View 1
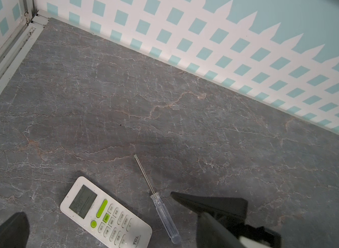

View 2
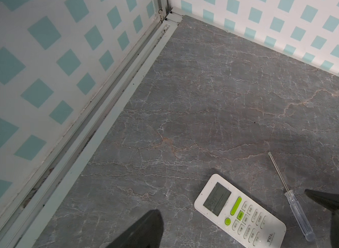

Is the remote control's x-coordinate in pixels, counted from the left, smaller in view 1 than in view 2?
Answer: yes
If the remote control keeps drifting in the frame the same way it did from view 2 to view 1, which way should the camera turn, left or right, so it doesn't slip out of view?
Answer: left
